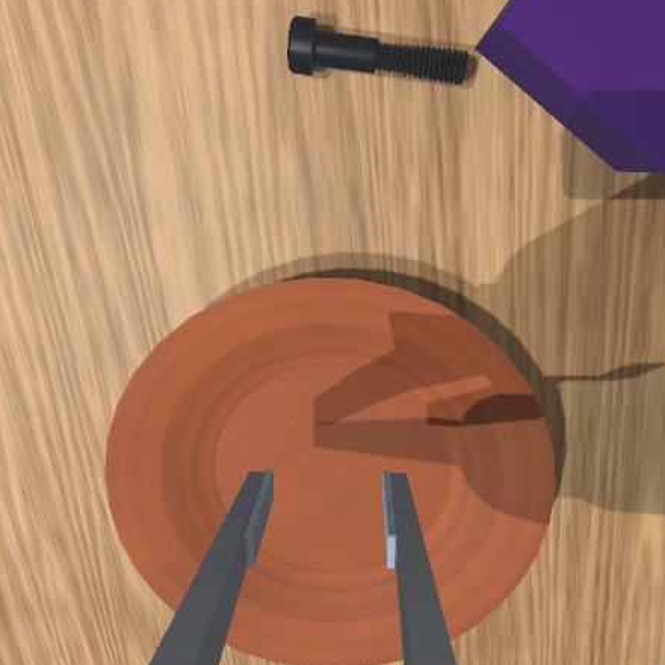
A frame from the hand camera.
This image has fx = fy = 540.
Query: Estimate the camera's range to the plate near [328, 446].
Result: 20.9 centimeters
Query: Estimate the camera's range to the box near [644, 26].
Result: 13.4 centimeters
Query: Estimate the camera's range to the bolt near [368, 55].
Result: 16.0 centimeters
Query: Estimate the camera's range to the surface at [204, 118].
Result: 17.9 centimeters
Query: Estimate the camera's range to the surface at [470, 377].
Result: 18.6 centimeters
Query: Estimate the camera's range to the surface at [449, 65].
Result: 16.0 centimeters
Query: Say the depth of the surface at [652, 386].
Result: 19.9 centimeters
